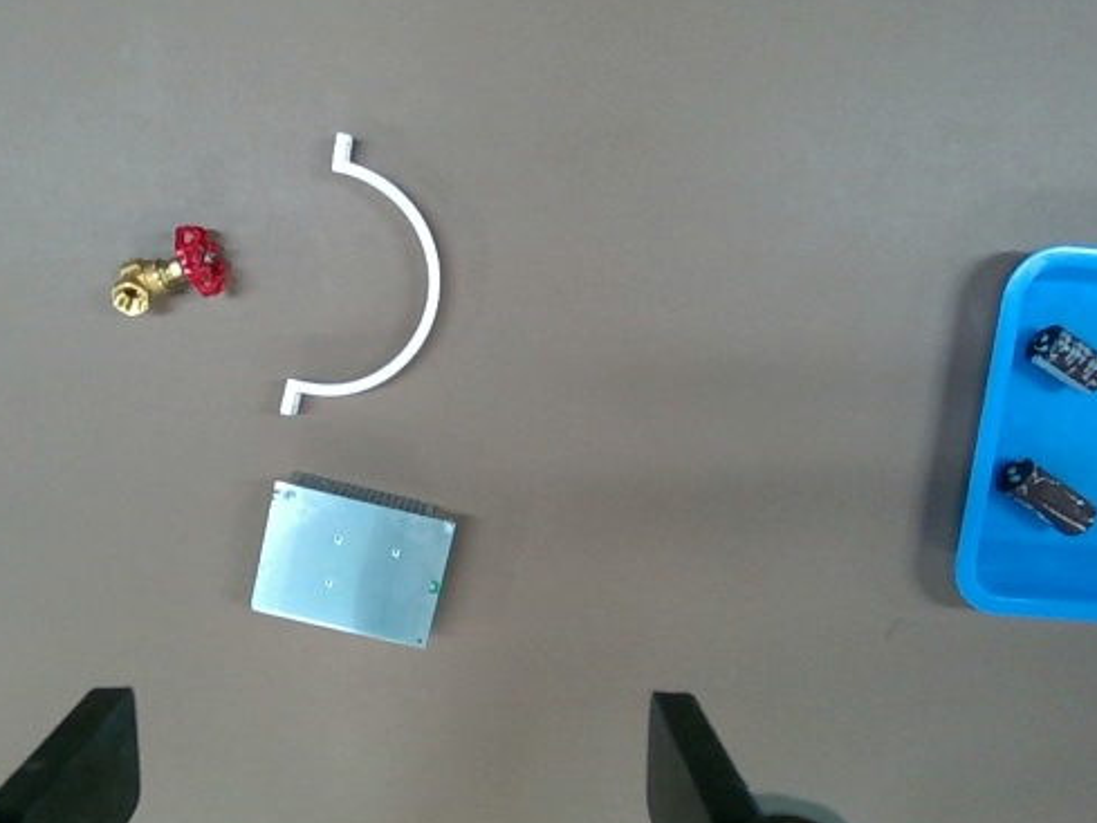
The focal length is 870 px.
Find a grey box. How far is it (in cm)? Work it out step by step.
Position in the image: (353, 557)
Endpoints: (264, 538), (444, 580)
Apparent span = sqrt((444 - 264)^2 + (580 - 538)^2) = 185 px
True span ≈ 13.1 cm
Distance from the camera = focal length * true span / apparent span = 870 * 13.1 / 185 = 61.6 cm
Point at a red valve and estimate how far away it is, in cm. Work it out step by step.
Position in the image: (198, 245)
Endpoints: (191, 228), (213, 294)
Apparent span = sqrt((213 - 191)^2 + (294 - 228)^2) = 70 px
True span ≈ 4.6 cm
Distance from the camera = focal length * true span / apparent span = 870 * 4.6 / 70 = 57.2 cm
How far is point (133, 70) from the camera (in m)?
0.599
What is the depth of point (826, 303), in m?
0.619
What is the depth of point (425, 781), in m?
0.689
